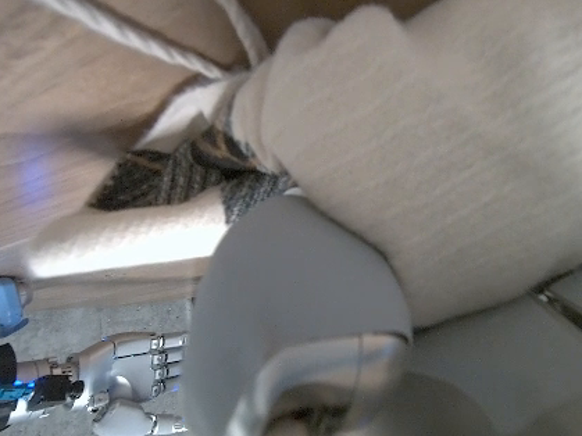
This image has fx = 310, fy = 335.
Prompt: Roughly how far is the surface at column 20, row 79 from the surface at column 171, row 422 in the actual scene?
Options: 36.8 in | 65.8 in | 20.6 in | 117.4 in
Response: 20.6 in

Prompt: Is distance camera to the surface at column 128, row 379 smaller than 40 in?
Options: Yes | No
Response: Yes

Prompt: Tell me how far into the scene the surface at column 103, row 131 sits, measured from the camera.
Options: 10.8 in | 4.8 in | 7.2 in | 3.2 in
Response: 4.8 in

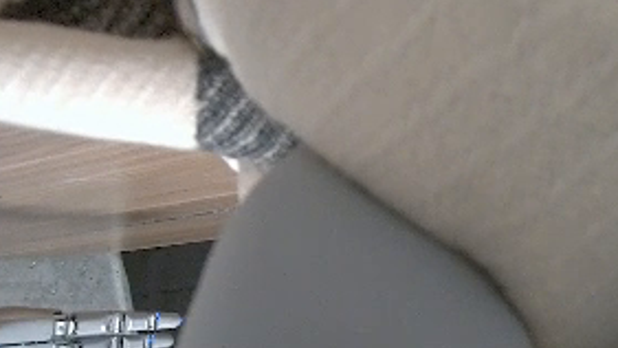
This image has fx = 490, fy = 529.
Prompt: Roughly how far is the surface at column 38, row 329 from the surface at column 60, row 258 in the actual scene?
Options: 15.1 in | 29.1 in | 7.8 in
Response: 29.1 in

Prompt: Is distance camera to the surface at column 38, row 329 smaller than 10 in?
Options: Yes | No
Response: No

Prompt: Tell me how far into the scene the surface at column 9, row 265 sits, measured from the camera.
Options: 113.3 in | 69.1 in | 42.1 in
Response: 42.1 in

